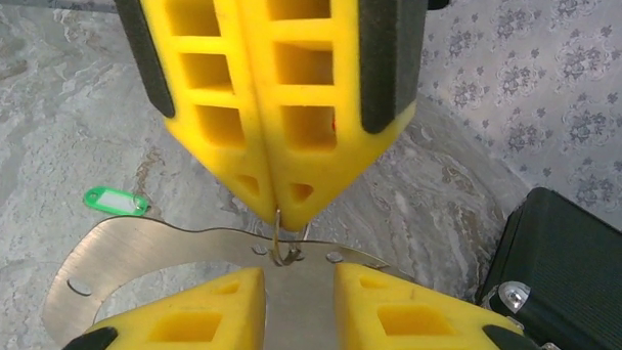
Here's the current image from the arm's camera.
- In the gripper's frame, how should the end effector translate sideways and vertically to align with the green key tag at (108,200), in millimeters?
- The sideways and vertical offset from the gripper's axis to the green key tag at (108,200) is 149 millimeters to the left and 111 millimeters down.
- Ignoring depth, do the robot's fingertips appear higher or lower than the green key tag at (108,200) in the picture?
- In the picture, the robot's fingertips appear lower than the green key tag at (108,200).
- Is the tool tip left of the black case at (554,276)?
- yes
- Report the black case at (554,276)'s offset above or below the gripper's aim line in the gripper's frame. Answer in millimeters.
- The TCP, moving up or down in the gripper's own frame to center on the black case at (554,276), needs to go 158 millimeters down.
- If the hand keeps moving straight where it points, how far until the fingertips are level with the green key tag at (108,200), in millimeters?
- Along the gripper's pointing direction, the green key tag at (108,200) lies ahead of the fingertips by 195 millimeters.
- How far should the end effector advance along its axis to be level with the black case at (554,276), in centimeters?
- Only counting the approach direction, the black case at (554,276) is forward of the fingertip plane by 15.9 centimeters.
